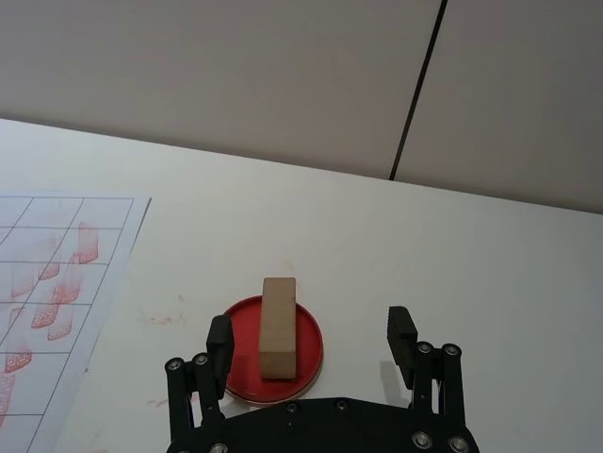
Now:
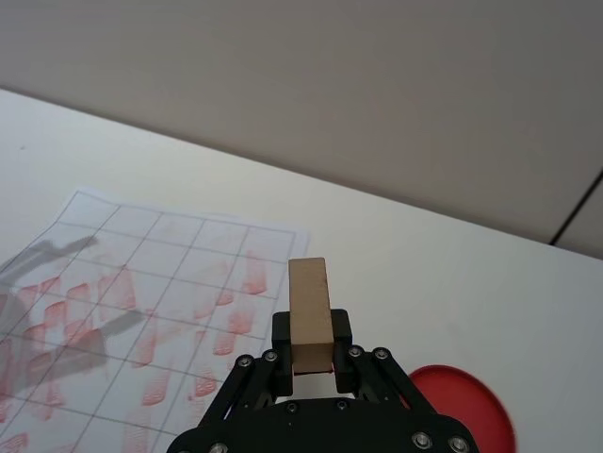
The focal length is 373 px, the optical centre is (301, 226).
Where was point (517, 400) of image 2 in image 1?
[341, 318]
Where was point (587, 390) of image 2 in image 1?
[403, 298]
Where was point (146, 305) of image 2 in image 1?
out of view
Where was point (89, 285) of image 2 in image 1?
out of view
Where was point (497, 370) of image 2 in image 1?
[325, 295]
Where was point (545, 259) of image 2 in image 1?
[380, 192]
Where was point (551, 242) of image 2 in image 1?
[390, 176]
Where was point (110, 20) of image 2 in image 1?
out of view
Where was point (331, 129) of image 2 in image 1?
[167, 92]
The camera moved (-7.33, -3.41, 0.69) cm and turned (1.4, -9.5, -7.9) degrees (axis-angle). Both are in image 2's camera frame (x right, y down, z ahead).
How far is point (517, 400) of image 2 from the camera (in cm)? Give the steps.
Match in image 1: (341, 318)
Lens distortion: small
Without the rotation = (341, 318) rotated by (-1.4, 9.5, 7.9) degrees = (391, 340)
Disparity in x = 391 − 517 = -126 px
Pixels from centre = 391 − 301 = 90 px
Depth = (focal length × move right − pixels from centre × move ahead) / disparity = (373 × (-7.33) − 90 × 0.69) / (-126) = (-2734.09 − 62.1) / (-126) = -2796.19 / (-126) = 22.2 cm
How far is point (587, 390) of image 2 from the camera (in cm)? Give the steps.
Match in image 1: (403, 298)
Lens distortion: small
Without the rotation = (403, 298) rotated by (-1.4, 9.5, 7.9) degrees = (461, 331)
Disparity in x = 461 − 587 = -126 px
Pixels from centre = 461 − 301 = 160 px
Depth = (focal length × move right − pixels from centre × move ahead) / disparity = (373 × (-7.33) − 160 × 0.69) / (-126) = (-2734.09 − 110.4) / (-126) = -2844.49 / (-126) = 22.6 cm
